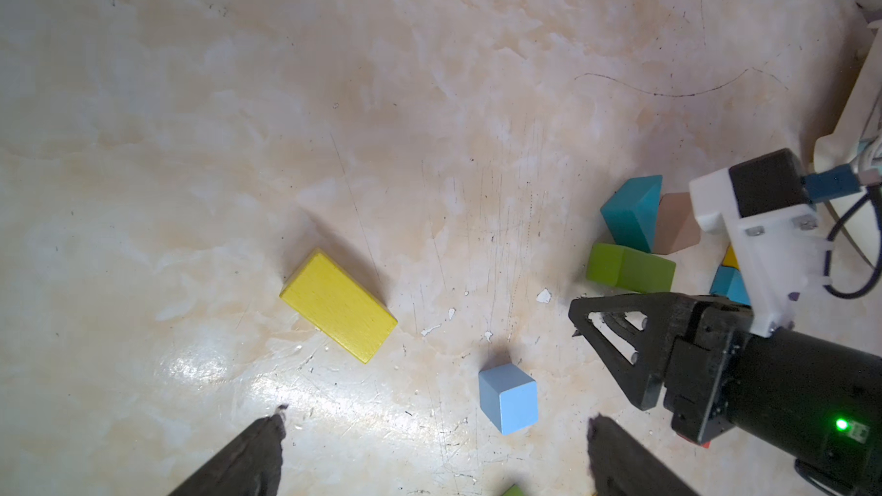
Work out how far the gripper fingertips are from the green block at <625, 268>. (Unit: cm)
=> 21.5 cm
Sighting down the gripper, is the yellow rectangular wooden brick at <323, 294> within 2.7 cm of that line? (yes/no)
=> no
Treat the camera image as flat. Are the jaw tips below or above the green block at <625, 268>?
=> below
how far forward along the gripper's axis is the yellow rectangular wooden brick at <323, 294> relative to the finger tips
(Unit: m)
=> 0.082 m
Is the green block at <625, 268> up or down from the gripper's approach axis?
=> down
